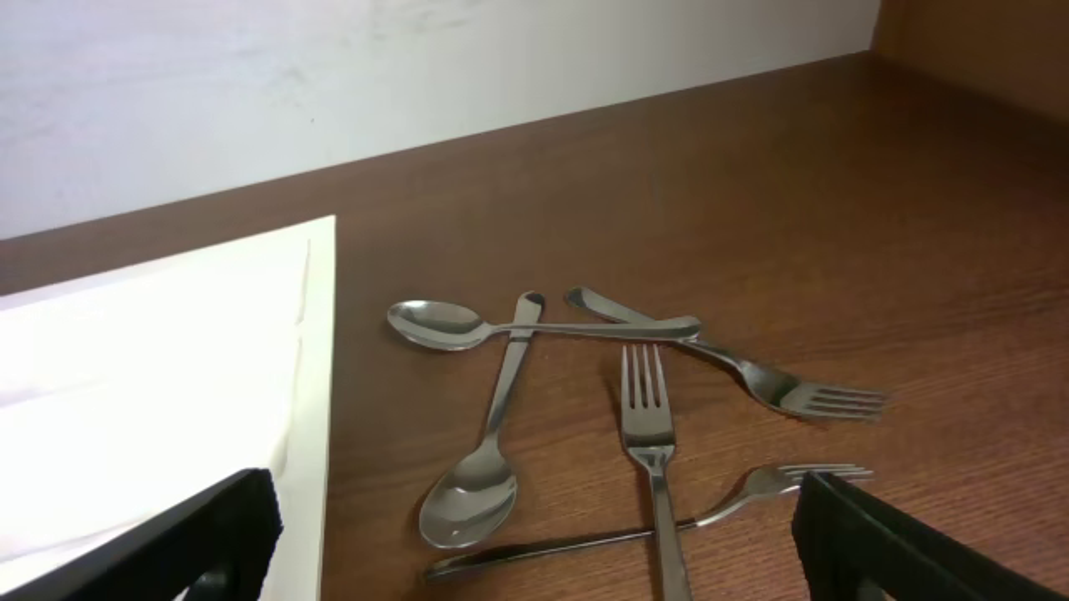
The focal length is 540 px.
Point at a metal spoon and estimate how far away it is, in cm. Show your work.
Position in the image: (443, 326)
Opposite edges: (389, 322), (684, 341)
Size in pixels = sqrt((684 - 389)^2 + (341 - 322)^2) = 296 px
Real size: about 18.9 cm
Depth = focal length * real size / size in pixels = 540 * 18.9 / 296 = 34.5 cm
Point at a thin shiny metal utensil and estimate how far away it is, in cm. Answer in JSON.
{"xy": [774, 481], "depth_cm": 24.9}
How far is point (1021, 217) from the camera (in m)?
0.373
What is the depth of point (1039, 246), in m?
0.348
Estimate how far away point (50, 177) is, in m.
0.534
